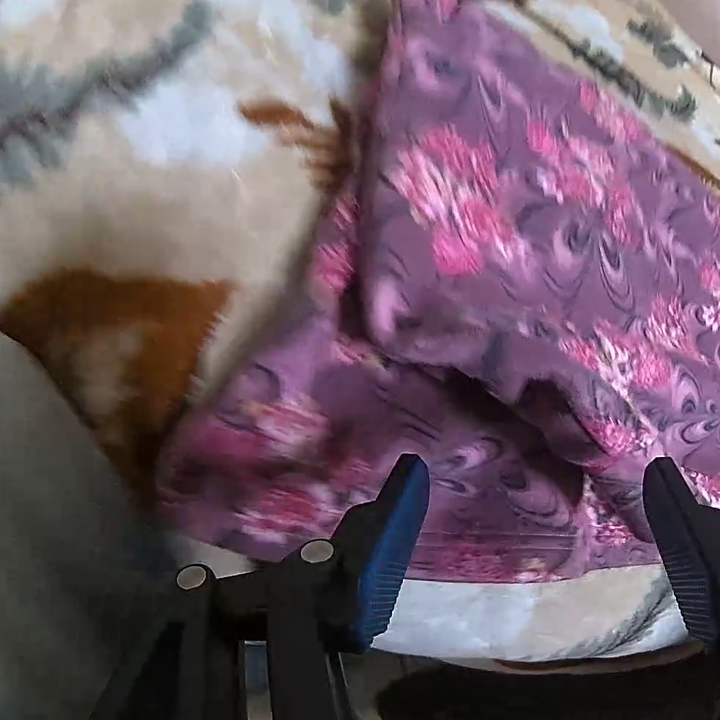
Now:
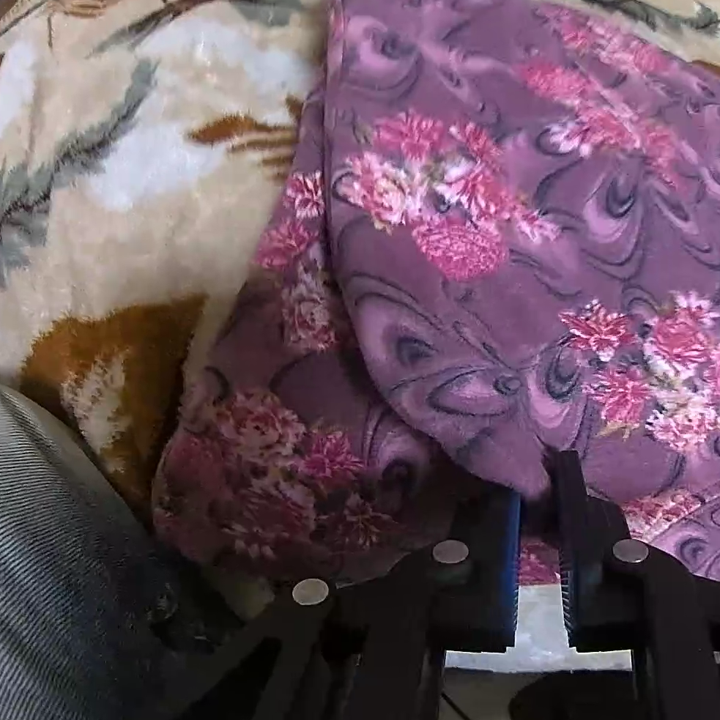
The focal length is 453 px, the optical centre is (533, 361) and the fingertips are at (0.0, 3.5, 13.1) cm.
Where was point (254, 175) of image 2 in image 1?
[298, 174]
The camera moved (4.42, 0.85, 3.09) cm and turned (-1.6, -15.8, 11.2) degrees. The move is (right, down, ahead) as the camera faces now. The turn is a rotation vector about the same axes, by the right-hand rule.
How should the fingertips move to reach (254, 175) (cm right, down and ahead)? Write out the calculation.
Match in image 1: (298, 174)
Lens distortion: too large to triangulate
Depth ≈ 13.7 cm
Right of the camera ≈ -10.6 cm
Down from the camera ≈ -7.0 cm
Offset = (right, down, depth) - fingertips = (-10.6, -7.0, 13.7) - (0.0, 3.5, 13.1) = (-10.6, -10.5, 0.6) cm
Would closing now pinch that exact spot? no
